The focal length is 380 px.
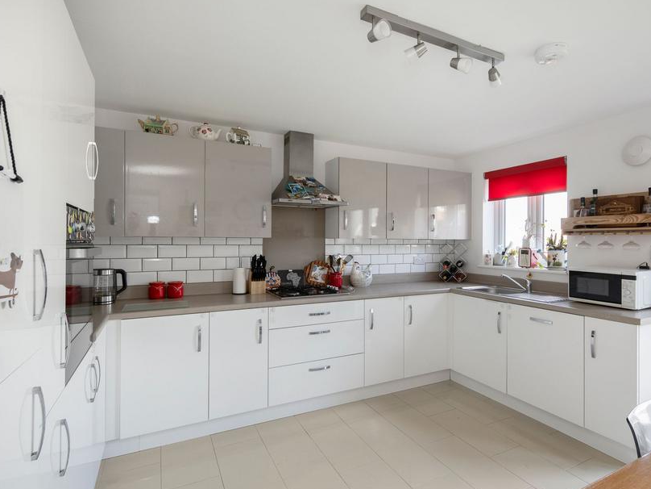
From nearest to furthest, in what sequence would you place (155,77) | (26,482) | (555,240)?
(26,482) < (155,77) < (555,240)

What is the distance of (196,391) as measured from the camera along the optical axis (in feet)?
8.98

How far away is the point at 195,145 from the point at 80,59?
136 centimetres

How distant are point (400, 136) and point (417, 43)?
6.08ft

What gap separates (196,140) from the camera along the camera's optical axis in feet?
9.89

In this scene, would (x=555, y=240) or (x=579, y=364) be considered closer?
(x=579, y=364)

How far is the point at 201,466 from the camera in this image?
8.00 feet

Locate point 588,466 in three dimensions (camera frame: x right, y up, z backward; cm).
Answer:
(163, -137, -227)

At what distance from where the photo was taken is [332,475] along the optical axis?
229 cm

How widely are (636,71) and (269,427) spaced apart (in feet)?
11.1

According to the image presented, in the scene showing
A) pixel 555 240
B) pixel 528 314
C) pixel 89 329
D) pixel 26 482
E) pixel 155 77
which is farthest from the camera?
pixel 555 240

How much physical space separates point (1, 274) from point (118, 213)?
2142 millimetres

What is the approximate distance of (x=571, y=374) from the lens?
255cm

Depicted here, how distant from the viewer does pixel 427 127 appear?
3.32m

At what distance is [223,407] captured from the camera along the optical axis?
2815 mm

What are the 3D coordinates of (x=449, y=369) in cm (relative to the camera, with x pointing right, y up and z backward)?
(126, -126, -377)

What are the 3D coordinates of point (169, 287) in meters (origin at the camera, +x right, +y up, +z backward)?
(-1.21, -0.34, -3.10)

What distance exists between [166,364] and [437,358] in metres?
2.36

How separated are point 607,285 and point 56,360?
3087mm

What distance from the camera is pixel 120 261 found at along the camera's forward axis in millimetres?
3045

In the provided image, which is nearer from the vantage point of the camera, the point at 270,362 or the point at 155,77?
the point at 155,77

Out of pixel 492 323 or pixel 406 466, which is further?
pixel 492 323

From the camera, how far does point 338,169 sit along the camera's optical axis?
355cm
